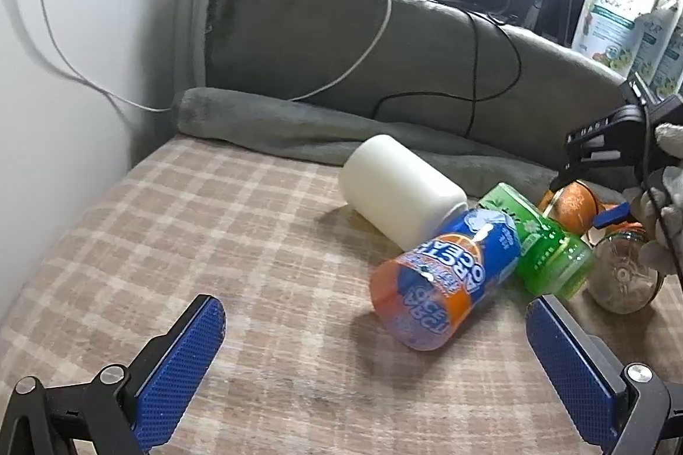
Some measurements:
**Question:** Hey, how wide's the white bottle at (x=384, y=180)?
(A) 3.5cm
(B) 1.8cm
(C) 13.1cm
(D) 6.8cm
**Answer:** D

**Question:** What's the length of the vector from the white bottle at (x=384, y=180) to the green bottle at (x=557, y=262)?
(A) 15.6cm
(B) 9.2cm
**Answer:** A

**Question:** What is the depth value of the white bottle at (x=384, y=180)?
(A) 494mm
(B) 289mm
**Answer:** B

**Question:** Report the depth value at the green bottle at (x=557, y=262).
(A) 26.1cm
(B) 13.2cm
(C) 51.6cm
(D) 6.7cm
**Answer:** A

